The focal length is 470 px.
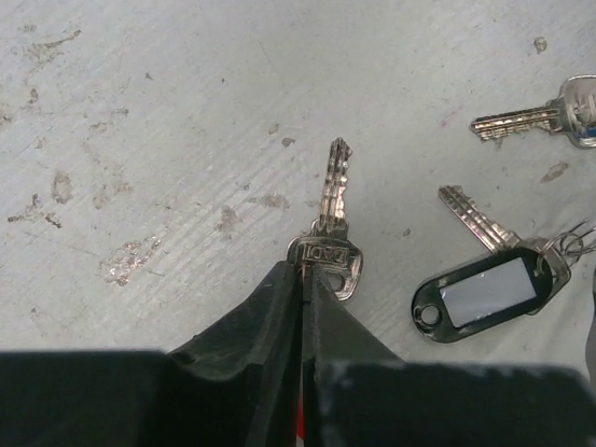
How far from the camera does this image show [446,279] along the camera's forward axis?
155 millimetres

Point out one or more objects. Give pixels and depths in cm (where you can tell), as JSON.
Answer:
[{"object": "silver key", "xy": [330, 259]}, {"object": "desk", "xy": [78, 85], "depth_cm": 15.7}]

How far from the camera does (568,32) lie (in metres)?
0.157

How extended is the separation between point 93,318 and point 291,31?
0.381ft

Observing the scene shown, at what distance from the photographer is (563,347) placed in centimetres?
15.5

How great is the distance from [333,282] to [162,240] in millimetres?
58

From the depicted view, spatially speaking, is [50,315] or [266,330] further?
[50,315]

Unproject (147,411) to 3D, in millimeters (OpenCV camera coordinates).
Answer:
(-11, 14, 34)

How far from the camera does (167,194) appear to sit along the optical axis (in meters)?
0.156

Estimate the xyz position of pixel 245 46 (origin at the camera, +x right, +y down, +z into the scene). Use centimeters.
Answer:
(-1.8, -6.0, 15.7)

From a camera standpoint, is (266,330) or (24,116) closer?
(266,330)

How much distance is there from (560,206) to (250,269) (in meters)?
0.108

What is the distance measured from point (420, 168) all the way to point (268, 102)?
0.183 ft

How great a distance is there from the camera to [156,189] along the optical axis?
0.156m

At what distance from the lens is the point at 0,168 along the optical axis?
157 mm

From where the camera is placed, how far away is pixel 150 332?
0.155m

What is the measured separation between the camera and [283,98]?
0.157 metres

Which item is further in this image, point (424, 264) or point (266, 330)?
point (424, 264)
